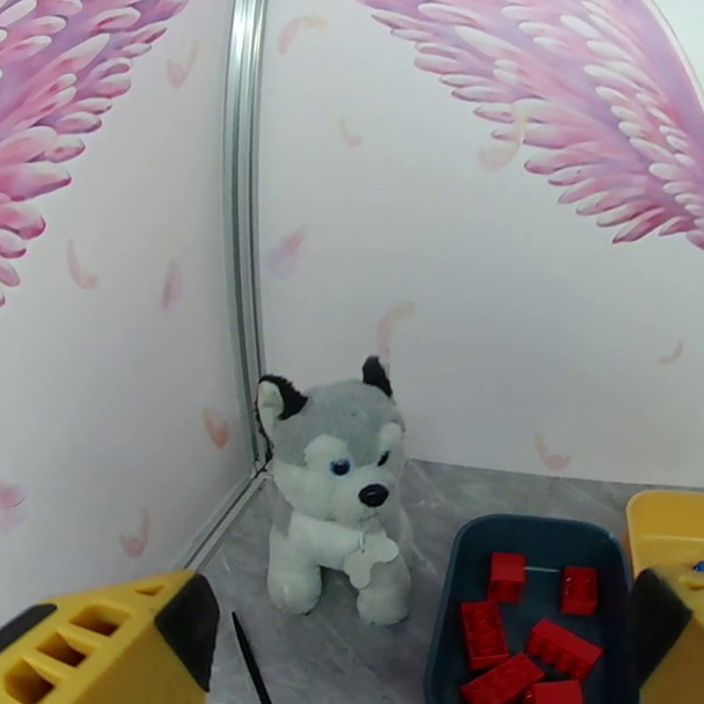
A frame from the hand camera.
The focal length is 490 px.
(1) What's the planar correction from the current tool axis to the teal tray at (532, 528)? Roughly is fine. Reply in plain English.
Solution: To center the teal tray at (532, 528) on the tool axis, the gripper moves 104 mm to the right and 266 mm down.
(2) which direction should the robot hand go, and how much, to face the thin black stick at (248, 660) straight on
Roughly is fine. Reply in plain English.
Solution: Go 153 mm to the left and 295 mm down.
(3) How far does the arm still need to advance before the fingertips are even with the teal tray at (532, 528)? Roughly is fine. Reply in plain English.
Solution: Looks like 266 mm.
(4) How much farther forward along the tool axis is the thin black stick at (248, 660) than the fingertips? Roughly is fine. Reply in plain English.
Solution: Approximately 123 mm.
